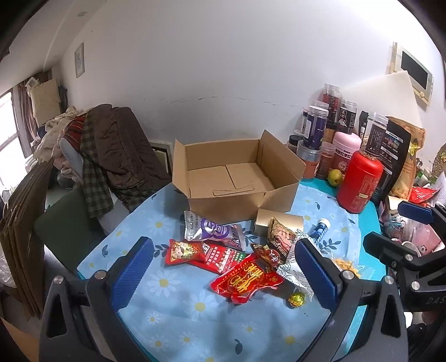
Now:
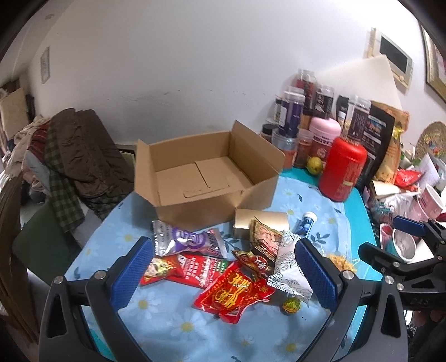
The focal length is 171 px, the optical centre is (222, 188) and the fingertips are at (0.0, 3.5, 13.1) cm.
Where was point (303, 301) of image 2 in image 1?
[307, 296]
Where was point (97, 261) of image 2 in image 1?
[127, 241]
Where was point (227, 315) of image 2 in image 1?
[238, 297]
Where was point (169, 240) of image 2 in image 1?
[197, 228]
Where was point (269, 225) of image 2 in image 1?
[286, 225]
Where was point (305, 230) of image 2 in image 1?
[317, 234]
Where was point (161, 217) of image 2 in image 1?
[192, 208]
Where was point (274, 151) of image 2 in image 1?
[296, 160]
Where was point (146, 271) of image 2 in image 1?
[173, 253]
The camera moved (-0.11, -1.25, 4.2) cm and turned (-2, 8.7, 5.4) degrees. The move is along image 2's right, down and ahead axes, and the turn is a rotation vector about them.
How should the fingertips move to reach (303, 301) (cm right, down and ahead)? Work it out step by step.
In image 1: (307, 296)
Lens distortion: too large to triangulate
Depth ≈ 20.2 cm
Right of the camera ≈ 12.6 cm
Down from the camera ≈ 17.7 cm
Offset = (right, down, depth) − fingertips = (12.6, 17.7, 20.2) − (0.0, 3.5, 13.1) = (12.6, 14.2, 7.1) cm
Would closing now pinch that exact spot? no
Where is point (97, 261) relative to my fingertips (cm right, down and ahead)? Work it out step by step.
In image 1: (127, 241)
Lens distortion: too large to triangulate
Depth ≈ 22.6 cm
Right of the camera ≈ -22.6 cm
Down from the camera ≈ 13.2 cm
Offset = (right, down, depth) − fingertips = (-22.6, 13.2, 22.6) − (0.0, 3.5, 13.1) = (-22.6, 9.7, 9.5) cm
Would closing now pinch that exact spot? no
